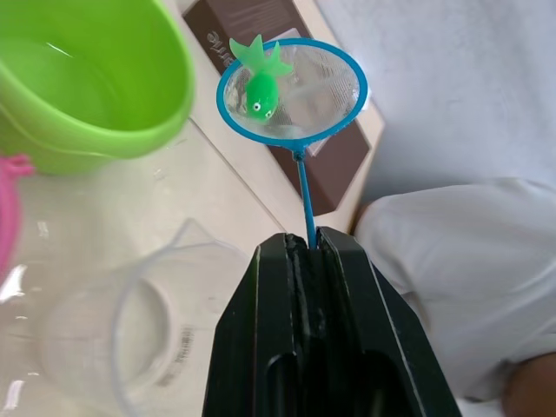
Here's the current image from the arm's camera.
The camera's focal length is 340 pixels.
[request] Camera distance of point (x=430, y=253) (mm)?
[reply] The camera is 475 millimetres from point (x=430, y=253).
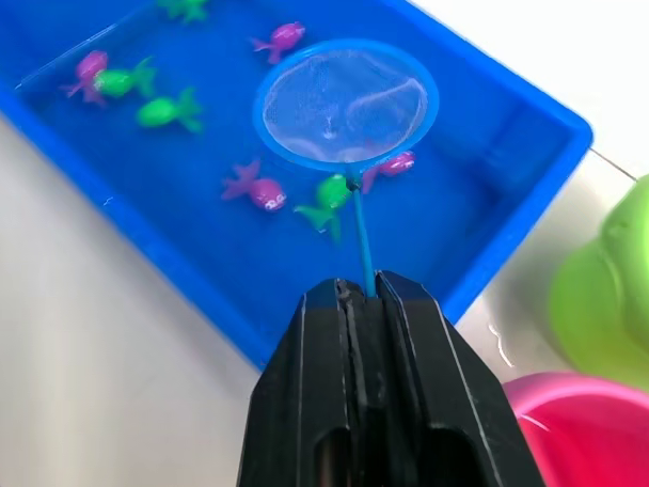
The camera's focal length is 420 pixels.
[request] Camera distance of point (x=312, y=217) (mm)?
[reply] The camera is 241 millimetres from point (x=312, y=217).
